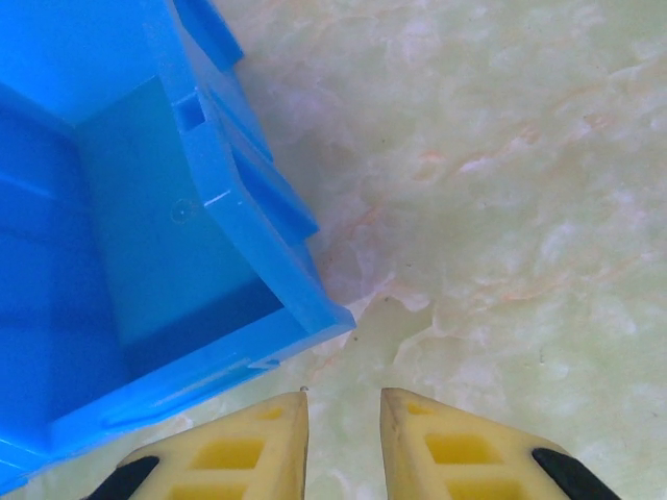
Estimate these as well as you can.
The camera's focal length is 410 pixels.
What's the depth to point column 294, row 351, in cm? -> Approximately 18 centimeters
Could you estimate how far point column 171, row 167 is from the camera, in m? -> Approximately 0.26 meters
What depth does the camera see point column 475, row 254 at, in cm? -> Approximately 20 centimeters
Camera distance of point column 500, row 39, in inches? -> Approximately 9 inches
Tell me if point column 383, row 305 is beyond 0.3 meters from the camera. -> No
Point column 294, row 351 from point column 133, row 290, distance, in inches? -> Approximately 5 inches
